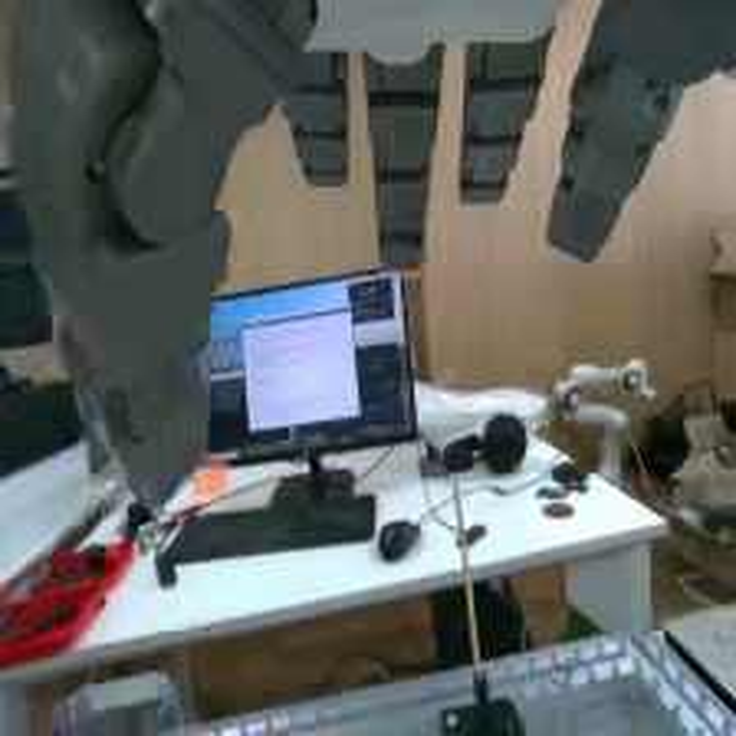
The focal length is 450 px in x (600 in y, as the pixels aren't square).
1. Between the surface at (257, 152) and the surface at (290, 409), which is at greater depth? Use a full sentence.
Between the surface at (290, 409) and the surface at (257, 152), the one that lies farther from the camera is the surface at (257, 152).
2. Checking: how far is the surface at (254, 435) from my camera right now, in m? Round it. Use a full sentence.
Looking through the camera, the surface at (254, 435) is about 1.1 metres away.
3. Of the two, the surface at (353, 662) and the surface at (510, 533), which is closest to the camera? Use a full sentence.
In the comparison between the surface at (353, 662) and the surface at (510, 533), the closer to the camera is the surface at (510, 533).
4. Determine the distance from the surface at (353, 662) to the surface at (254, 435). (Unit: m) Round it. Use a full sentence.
The straight-line distance between the surface at (353, 662) and the surface at (254, 435) is 1.0 metres.
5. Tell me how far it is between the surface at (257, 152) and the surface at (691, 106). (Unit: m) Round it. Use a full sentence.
A string stretched from the surface at (257, 152) to the surface at (691, 106) would measure 2.7 metres.
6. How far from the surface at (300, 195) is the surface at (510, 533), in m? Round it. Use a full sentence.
Between the surface at (510, 533) and the surface at (300, 195), the distance is 2.3 metres.
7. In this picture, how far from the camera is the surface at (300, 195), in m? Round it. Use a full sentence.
Looking through the camera, the surface at (300, 195) is about 2.7 metres away.
